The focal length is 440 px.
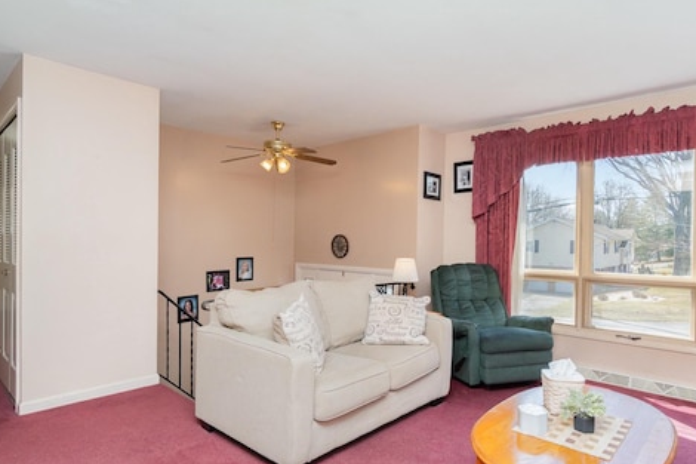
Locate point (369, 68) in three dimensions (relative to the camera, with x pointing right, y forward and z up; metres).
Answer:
(0.16, 3.22, 1.19)

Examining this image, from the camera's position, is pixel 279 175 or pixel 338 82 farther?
pixel 279 175

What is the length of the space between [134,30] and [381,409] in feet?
9.05

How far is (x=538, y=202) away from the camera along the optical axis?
14.3ft

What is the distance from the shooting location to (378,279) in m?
5.00

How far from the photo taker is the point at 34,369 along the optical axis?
315 centimetres

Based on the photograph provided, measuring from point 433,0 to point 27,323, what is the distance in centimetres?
334

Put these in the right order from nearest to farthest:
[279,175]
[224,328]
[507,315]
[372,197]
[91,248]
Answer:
[224,328]
[91,248]
[507,315]
[372,197]
[279,175]

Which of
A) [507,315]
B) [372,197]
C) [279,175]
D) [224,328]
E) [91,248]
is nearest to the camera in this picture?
[224,328]

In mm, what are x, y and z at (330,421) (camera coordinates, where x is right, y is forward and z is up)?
(-90, 2426, -1050)

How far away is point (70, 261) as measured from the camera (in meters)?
3.31

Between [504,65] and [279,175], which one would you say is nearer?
[504,65]

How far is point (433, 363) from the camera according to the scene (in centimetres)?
315

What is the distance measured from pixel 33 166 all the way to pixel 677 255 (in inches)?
197

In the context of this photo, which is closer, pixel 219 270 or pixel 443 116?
pixel 443 116

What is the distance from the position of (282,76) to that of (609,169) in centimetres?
300

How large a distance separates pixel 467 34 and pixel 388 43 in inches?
19.2

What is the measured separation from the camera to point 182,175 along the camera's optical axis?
17.0 feet

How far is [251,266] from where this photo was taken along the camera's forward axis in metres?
5.79

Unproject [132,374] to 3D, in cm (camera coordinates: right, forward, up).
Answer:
(-173, 361, -115)

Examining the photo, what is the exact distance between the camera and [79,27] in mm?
2685

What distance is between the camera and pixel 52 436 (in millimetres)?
2769

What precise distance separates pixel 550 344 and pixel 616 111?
2132 mm
